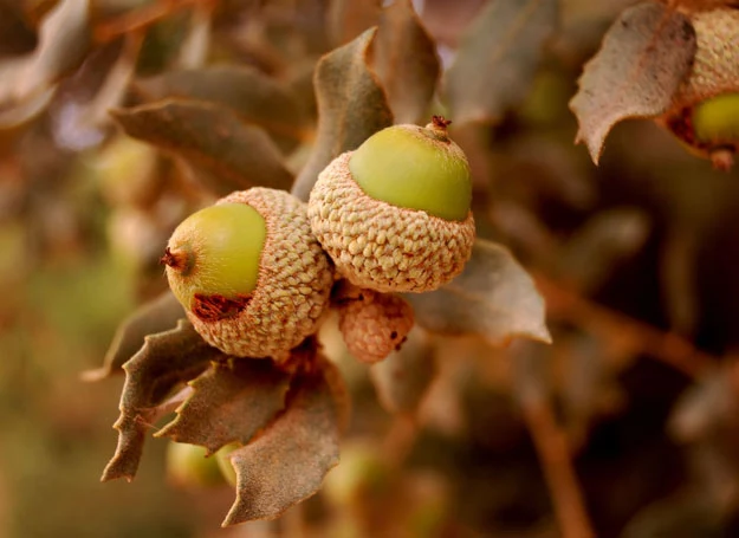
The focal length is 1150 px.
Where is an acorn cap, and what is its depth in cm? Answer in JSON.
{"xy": [276, 284], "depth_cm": 12.9}
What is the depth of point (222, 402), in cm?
13.3
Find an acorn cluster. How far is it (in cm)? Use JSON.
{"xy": [328, 250], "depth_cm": 13.0}
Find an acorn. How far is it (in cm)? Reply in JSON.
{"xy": [396, 209], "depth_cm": 12.5}
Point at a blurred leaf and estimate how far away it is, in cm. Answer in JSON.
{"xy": [209, 142], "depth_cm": 15.3}
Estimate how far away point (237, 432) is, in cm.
13.3
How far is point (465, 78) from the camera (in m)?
0.167
